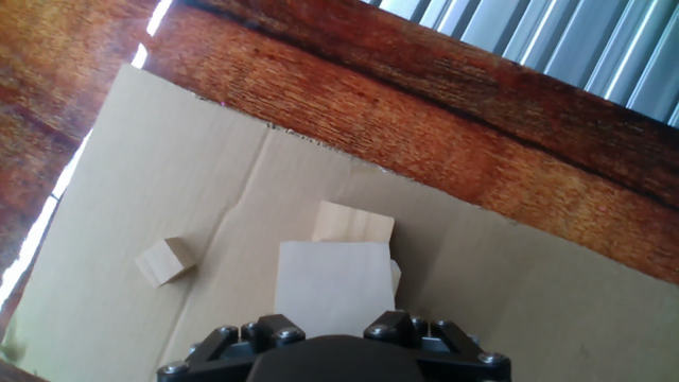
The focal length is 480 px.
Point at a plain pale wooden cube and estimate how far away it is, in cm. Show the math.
Pixel: (166, 260)
Opposite edges: (154, 245), (175, 277)
Span in the image = sqrt((175 - 154)**2 + (277 - 245)**2) = 38 px
Physical span ~ 3.2 cm
Distance = focal length * physical span / span in the image = 480 * 3.2 / 38 = 40.4 cm
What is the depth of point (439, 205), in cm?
42.4
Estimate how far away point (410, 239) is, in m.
0.424
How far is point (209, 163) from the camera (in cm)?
43.3
